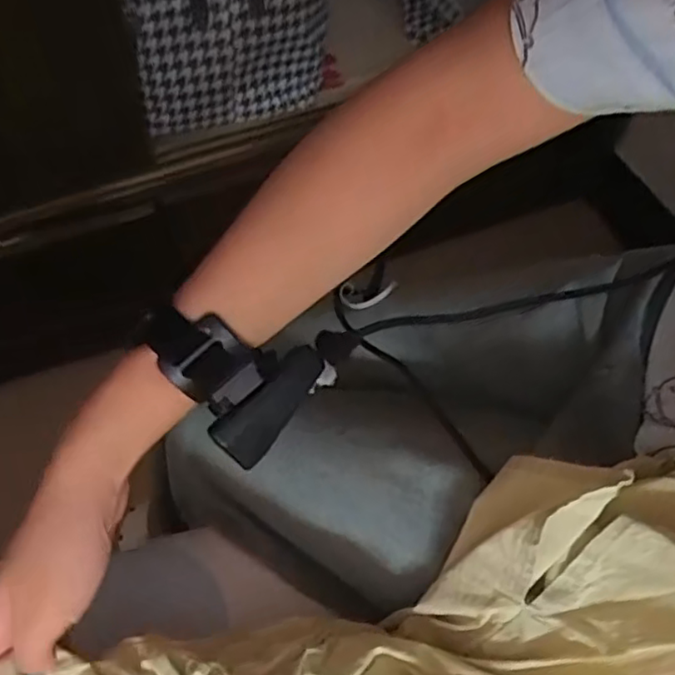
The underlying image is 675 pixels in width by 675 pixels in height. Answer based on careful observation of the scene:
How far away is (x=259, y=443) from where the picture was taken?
0.34 meters

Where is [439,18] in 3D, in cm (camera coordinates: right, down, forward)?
(17.3, -53.6, 117.6)

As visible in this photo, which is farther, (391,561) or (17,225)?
(17,225)

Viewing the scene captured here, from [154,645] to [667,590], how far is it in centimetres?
27.2

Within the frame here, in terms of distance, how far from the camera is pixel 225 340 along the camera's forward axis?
30.2cm

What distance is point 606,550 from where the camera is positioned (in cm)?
32.1

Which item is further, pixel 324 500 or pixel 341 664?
pixel 324 500

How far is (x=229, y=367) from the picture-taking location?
310mm

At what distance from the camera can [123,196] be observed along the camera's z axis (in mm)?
999

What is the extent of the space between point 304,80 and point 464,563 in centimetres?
97.9

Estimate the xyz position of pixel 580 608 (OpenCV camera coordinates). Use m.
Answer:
(0.124, 0.139, 0.322)

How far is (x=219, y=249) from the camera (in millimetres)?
306

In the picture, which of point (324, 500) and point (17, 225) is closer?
point (324, 500)

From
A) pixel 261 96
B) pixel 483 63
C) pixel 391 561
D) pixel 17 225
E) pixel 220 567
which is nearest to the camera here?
pixel 483 63

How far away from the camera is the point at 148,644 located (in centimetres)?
35.0

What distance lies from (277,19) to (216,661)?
92.7 cm

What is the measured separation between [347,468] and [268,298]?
15.0 cm

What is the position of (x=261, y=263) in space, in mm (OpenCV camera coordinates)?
(-35, -33, 307)

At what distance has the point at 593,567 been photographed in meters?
0.32

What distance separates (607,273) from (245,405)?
269 millimetres

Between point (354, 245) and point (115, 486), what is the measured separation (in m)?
0.16

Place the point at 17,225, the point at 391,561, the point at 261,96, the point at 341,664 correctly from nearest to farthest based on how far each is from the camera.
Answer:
the point at 341,664
the point at 391,561
the point at 17,225
the point at 261,96

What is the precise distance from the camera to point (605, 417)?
1.329 ft
